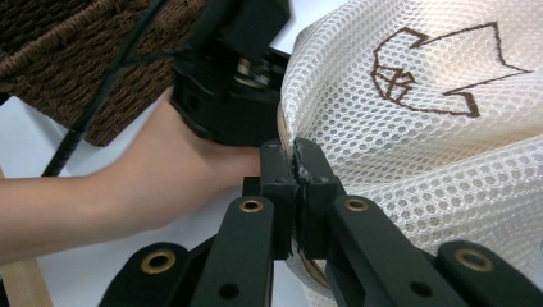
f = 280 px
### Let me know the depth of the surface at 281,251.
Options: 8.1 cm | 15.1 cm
8.1 cm

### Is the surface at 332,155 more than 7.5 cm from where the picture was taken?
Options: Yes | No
Yes

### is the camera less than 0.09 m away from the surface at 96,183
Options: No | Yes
No

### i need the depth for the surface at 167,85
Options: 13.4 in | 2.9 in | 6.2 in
13.4 in

